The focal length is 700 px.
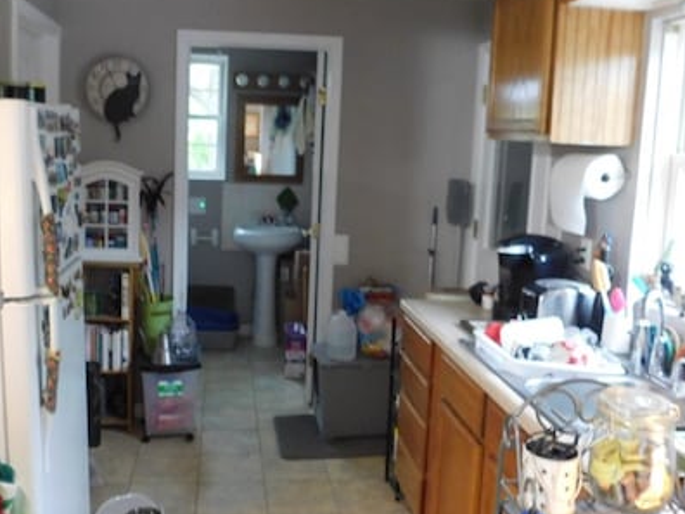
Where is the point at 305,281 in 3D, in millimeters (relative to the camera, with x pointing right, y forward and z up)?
(-262, 4854, -164)

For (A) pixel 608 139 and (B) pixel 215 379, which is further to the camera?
(B) pixel 215 379

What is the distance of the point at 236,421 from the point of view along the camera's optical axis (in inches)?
149

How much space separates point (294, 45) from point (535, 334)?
2266 millimetres

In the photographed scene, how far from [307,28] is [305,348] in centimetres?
194

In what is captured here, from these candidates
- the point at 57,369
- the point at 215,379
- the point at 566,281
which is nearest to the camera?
the point at 57,369

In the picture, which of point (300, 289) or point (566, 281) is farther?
point (300, 289)

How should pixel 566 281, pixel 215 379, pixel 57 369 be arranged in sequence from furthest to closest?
pixel 215 379
pixel 566 281
pixel 57 369

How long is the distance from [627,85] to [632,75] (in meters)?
0.04

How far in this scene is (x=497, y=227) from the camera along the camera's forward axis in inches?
143

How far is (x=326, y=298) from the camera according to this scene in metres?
3.99

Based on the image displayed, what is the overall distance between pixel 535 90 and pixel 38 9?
222 centimetres

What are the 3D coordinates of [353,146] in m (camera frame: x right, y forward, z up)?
(0.06, 3.89, 0.62)

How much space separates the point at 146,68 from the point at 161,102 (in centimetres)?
20

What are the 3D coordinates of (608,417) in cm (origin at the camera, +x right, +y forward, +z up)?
(51, 141, -31)

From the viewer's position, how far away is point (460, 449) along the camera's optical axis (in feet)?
7.47

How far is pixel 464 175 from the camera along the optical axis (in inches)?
157

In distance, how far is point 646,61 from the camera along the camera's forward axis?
2.37 meters

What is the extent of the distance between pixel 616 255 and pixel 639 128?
448mm

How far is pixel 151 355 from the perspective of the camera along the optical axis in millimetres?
3525

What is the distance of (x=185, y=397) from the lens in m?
3.48

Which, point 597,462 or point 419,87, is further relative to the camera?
point 419,87

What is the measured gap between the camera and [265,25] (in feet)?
12.2
